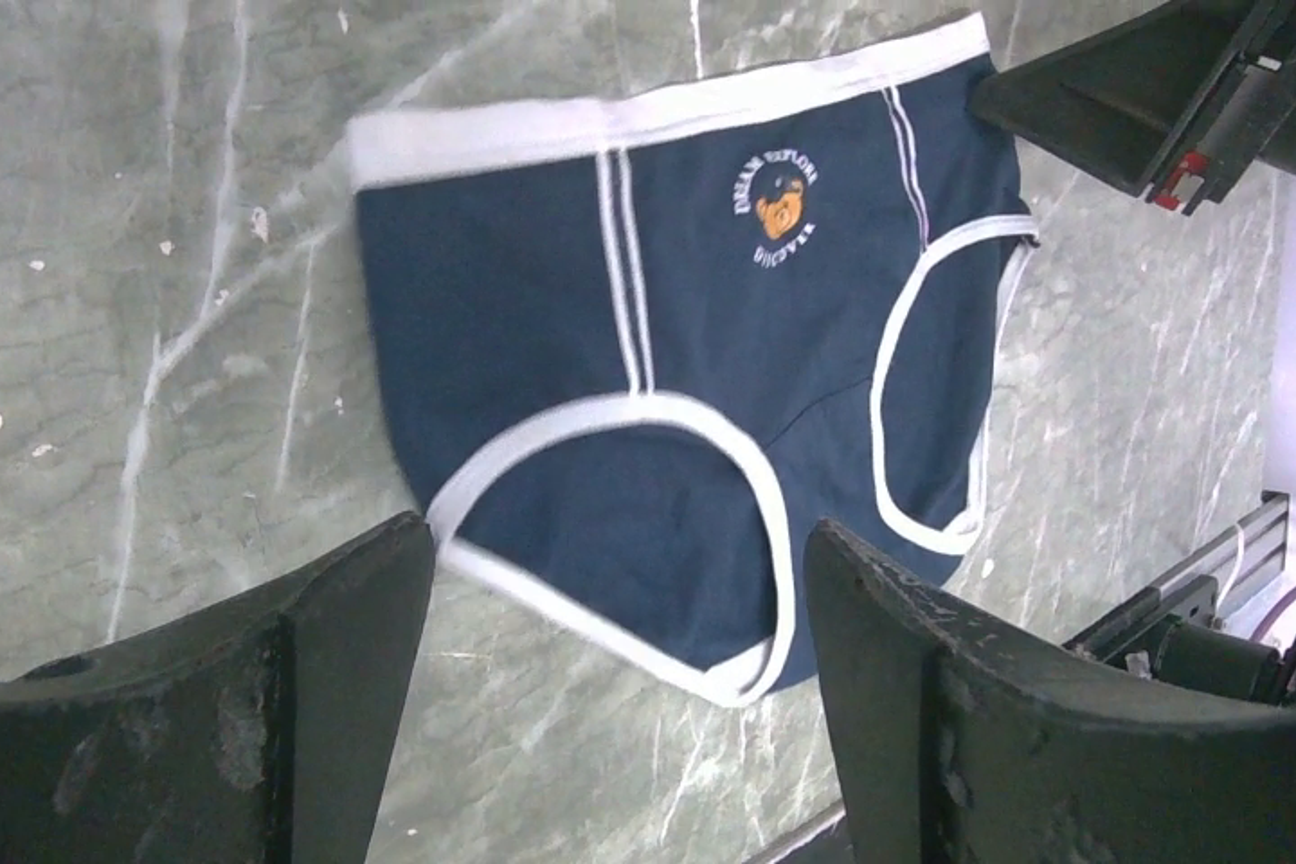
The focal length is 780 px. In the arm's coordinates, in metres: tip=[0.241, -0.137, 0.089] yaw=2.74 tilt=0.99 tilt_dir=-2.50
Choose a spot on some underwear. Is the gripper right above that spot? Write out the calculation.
Underwear: pixel (693, 269)
Spot straight below the gripper: (451, 481)
Offset right in the picture ≈ 0.082 m
Offset up in the picture ≈ 0.063 m
Picture right, in the arm's axes = (cos(yaw), sin(yaw)) = (cos(2.74), sin(2.74)) = (-0.920, 0.391)
Picture up, in the arm's axes = (-sin(yaw), cos(yaw)) = (-0.391, -0.920)
Move = offset right · picture right + offset up · picture up = 0.082 · (-0.920, 0.391) + 0.063 · (-0.391, -0.920) = (-0.100, -0.026) m
Goal = tip + move = (0.241, -0.137) + (-0.100, -0.026) = (0.141, -0.163) m
Length of the move = √((-0.100)² + (-0.026)²) = 0.103 m
Lined up (within 0.02 m)? 0.103 ≥ 0.02, so no
